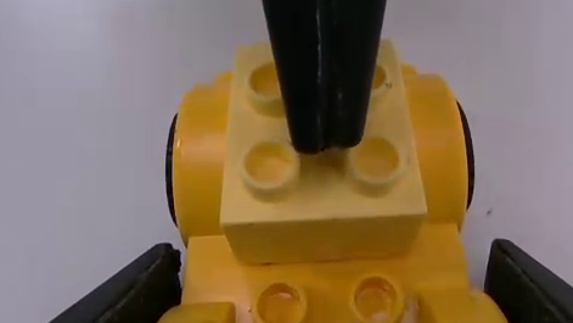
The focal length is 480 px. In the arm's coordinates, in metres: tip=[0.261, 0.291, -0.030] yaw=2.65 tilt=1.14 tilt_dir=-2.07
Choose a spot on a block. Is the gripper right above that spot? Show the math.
Block: at (349, 204)
Where the gripper would land: (334, 269)
Gap right in the image: about 0.002 m
Gap up in the image: about 0.000 m
Image right, in the arm's axes = (cos(yaw), sin(yaw)) = (cos(2.65), sin(2.65)) = (-0.882, 0.472)
Image up, in the arm's axes = (-sin(yaw), cos(yaw)) = (-0.472, -0.882)
Move = gap right * image right + gap up * image up = 0.002 * (-0.882, 0.472) + 0.000 * (-0.472, -0.882) = (-0.002, 0.001) m
Goal = tip + move = (0.261, 0.291) + (-0.002, 0.001) = (0.259, 0.292) m
Length of the move = sqrt((-0.002)^2 + 0.001^2) = 0.002 m
Lined up (within 0.02 m)? 0.002 < 0.02, so yes
